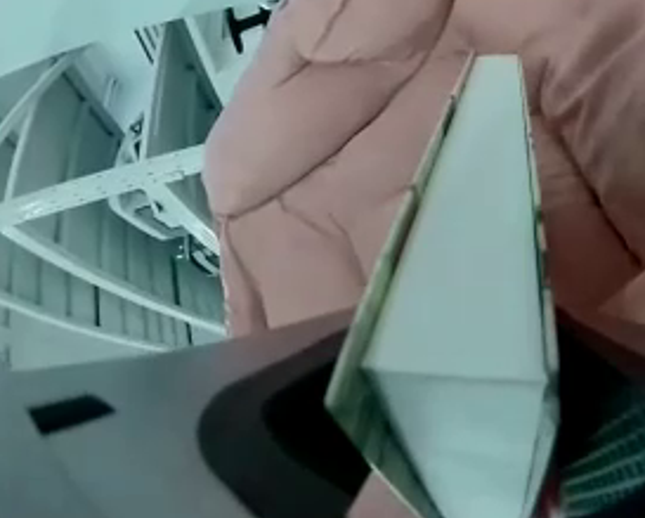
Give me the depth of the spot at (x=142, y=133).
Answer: About 81.2 centimeters from the camera.
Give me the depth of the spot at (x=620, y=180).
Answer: About 21.0 centimeters from the camera.
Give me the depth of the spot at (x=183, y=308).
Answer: About 175.6 centimeters from the camera.
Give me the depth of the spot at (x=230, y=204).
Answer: About 62.1 centimeters from the camera.
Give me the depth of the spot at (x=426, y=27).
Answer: About 35.5 centimeters from the camera.
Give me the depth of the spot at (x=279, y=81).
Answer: About 47.4 centimeters from the camera.
